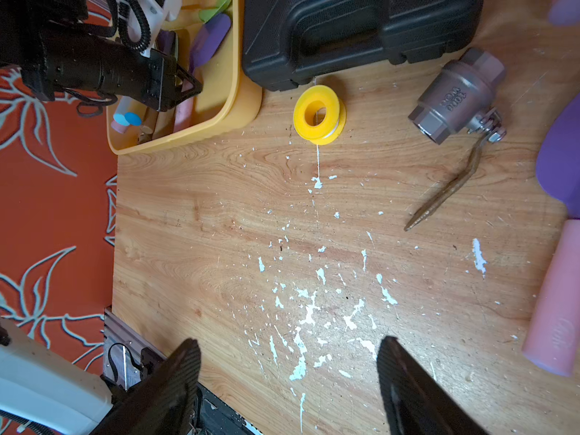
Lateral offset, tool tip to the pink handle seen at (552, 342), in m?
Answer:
right 0.181 metres
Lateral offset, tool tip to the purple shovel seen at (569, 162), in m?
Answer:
right 0.212 metres
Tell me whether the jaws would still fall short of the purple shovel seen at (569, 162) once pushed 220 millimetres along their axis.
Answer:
no
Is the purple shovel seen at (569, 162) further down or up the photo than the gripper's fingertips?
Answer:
up
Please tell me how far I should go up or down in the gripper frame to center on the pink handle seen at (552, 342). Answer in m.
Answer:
down 0.063 metres
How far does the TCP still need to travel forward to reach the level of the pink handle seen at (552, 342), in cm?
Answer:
5.3 centimetres
